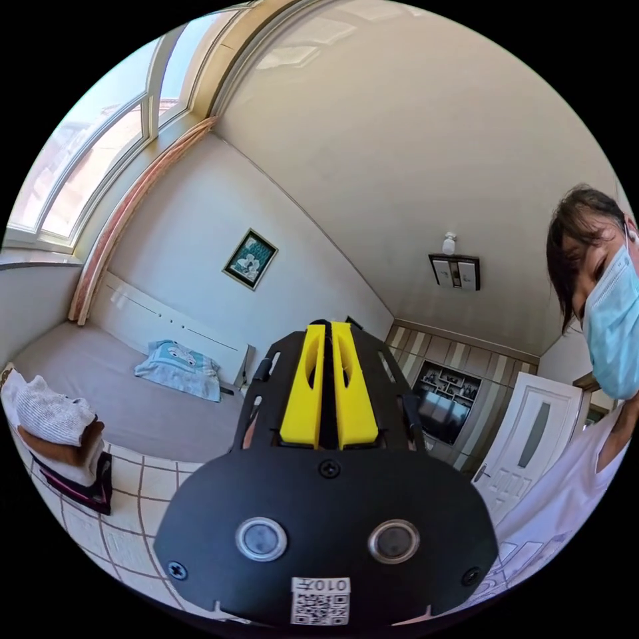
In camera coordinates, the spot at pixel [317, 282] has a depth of 264 centimetres.
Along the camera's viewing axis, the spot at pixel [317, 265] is 259 centimetres out.
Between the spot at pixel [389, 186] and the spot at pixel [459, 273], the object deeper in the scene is the spot at pixel [459, 273].
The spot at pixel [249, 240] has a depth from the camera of 192 centimetres.
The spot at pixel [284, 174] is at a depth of 177 centimetres.
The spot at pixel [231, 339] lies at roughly 196 centimetres from the camera.
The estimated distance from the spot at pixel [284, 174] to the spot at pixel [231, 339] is 205 centimetres.
